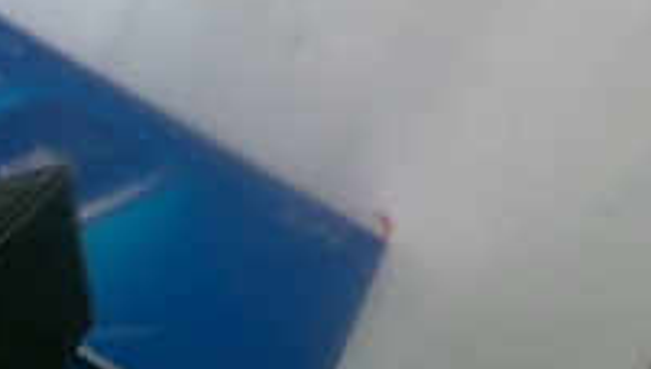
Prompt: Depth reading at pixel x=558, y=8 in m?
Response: 0.29 m.

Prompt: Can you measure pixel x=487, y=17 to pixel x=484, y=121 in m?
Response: 0.05 m.

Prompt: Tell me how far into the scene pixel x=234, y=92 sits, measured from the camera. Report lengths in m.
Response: 0.33 m.

